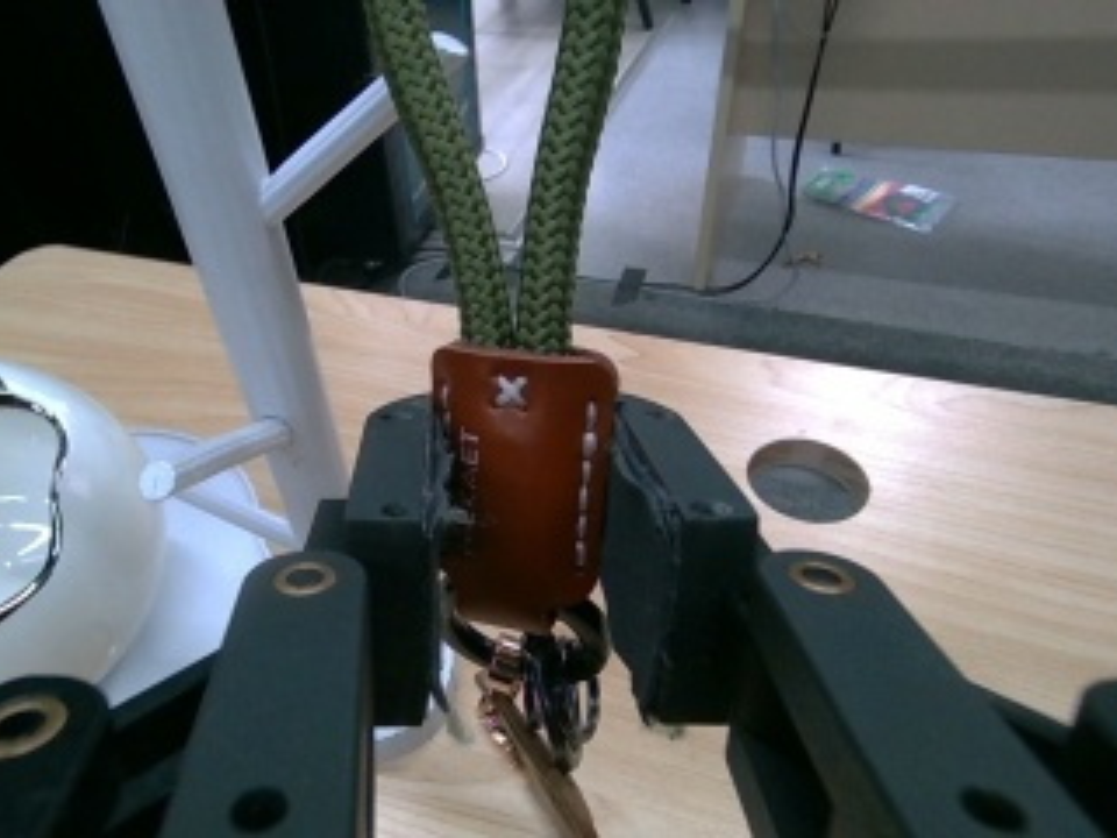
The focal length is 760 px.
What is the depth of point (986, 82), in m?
1.124
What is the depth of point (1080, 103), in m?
1.099
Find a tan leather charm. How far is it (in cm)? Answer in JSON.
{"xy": [521, 403], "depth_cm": 8.6}
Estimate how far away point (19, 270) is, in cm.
54.1
